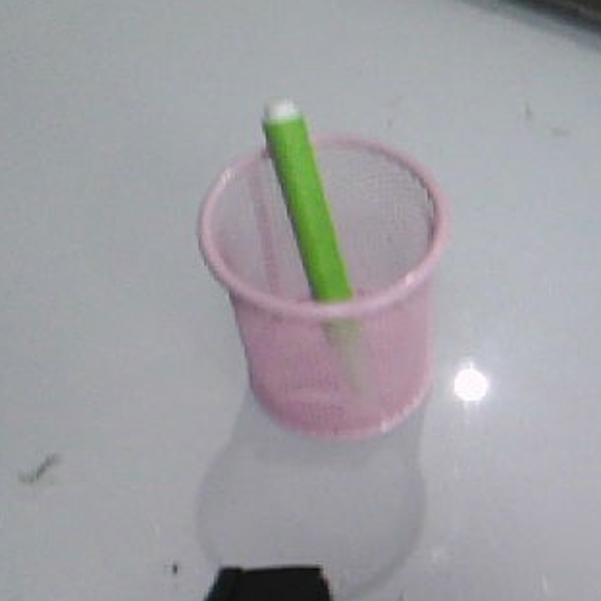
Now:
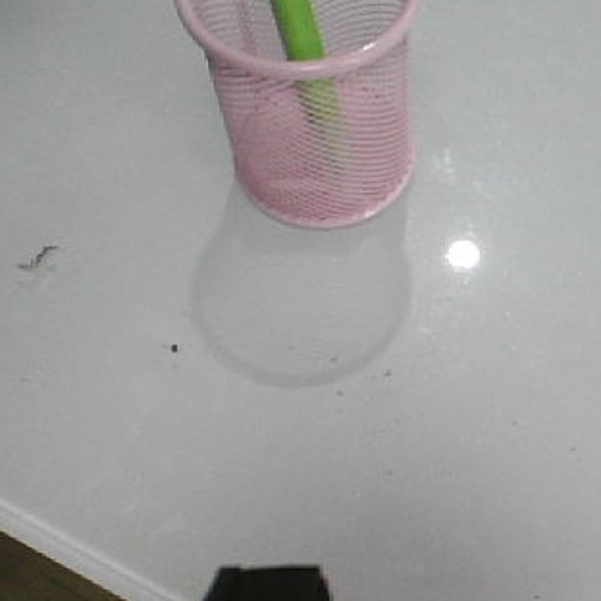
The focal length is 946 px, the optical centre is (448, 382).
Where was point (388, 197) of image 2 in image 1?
[404, 409]
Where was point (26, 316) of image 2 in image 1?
[21, 529]
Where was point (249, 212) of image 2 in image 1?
[261, 420]
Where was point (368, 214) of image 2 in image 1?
[384, 426]
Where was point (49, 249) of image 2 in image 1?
[50, 462]
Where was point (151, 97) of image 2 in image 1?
[169, 297]
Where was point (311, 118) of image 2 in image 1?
[330, 343]
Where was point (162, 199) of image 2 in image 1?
[173, 404]
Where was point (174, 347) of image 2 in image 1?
[175, 567]
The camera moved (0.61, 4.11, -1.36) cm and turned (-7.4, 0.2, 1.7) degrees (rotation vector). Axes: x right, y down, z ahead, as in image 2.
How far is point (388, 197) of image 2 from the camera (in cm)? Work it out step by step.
In image 1: (404, 409)
Lens distortion: small
With the camera's turn undone = (404, 409) rotated by (7.4, -0.2, -1.7) degrees = (399, 288)
Disparity in y = 288 - 197 = 91 px
Pixels from centre = 288 - 382 = -94 px
Depth = (focal length · move down - pixels from centre · move ahead) / disparity = (946 · 4.11 - (-94) · (-1.36)) / 91 = (3888.06 - 127.84) / 91 = 3760.22 / 91 = 41.3 cm
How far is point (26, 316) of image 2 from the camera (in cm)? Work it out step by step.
In image 1: (21, 529)
Lens distortion: small
With the camera's turn undone = (21, 529) rotated by (7.4, -0.2, -1.7) degrees = (25, 418)
Disparity in y = 418 - 316 = 102 px
Pixels from centre = 418 - 382 = 36 px
Depth = (focal length · move down - pixels from centre · move ahead) / disparity = (946 · 4.11 - 36 · (-1.36)) / 102 = (3888.06 - (-48.96)) / 102 = 3937.02 / 102 = 38.6 cm
